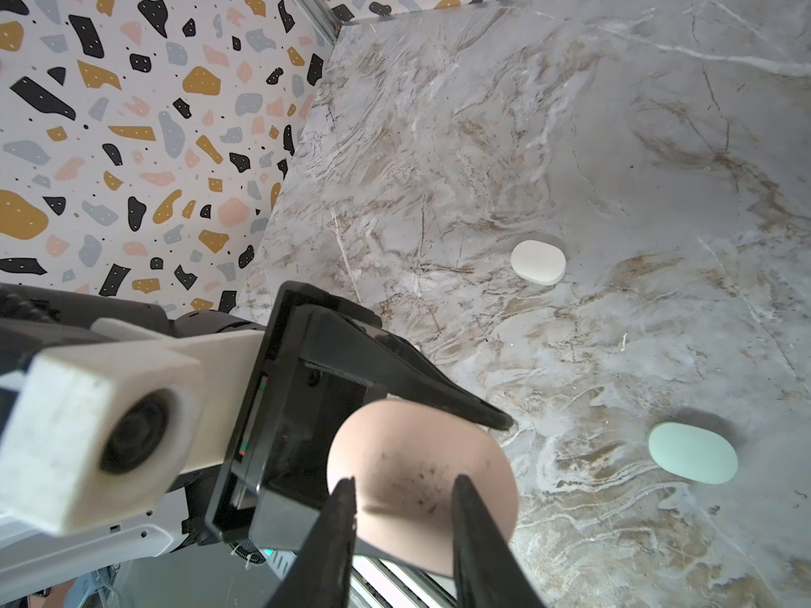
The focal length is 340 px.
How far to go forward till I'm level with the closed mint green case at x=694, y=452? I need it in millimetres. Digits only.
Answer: 137
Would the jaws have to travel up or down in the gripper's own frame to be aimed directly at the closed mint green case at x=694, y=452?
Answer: down
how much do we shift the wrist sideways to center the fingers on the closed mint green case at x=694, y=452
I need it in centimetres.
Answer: 24.6 to the right
